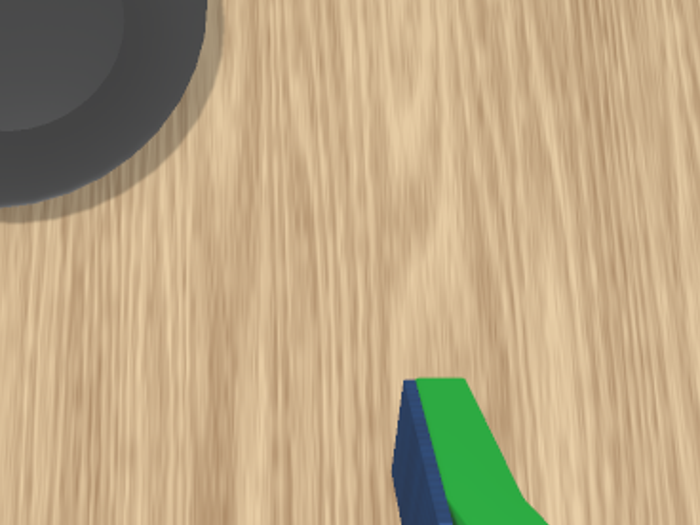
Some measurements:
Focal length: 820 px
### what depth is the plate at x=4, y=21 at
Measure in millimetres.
approximately 325 millimetres

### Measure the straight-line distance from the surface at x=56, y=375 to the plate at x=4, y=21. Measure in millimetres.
approximately 146 millimetres

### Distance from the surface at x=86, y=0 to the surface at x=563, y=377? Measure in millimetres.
approximately 239 millimetres

